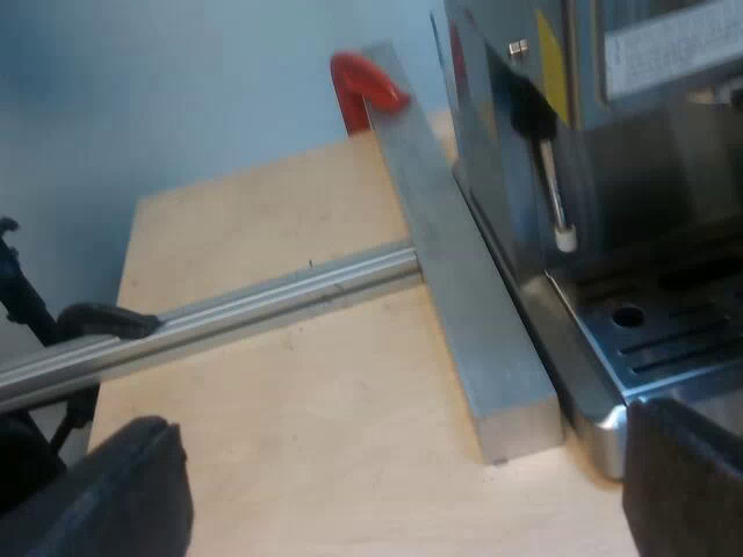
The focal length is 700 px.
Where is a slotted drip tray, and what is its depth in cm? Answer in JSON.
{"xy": [664, 322], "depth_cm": 41.9}
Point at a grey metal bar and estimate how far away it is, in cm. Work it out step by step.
Location: (63, 368)
Opposite edges: (198, 303), (212, 346)
Apparent span = √((212 − 198)² + (346 − 303)²) = 45 px
Actual span ≈ 3.8 cm
Distance = focal length × actual span / apparent span = 700 × 3.8 / 45 = 59.1 cm
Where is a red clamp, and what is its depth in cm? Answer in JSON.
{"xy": [360, 80], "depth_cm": 72.5}
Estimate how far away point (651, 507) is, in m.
0.108
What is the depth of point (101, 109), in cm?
87.7
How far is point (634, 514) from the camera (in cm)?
11.6
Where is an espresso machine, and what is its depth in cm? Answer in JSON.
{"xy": [599, 110], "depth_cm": 27.8}
